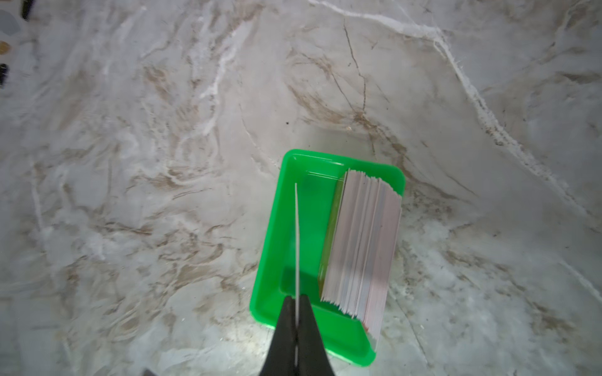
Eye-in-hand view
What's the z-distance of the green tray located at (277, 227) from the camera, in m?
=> 0.177
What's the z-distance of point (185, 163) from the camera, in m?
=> 0.255
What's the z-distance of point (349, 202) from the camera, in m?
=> 0.146
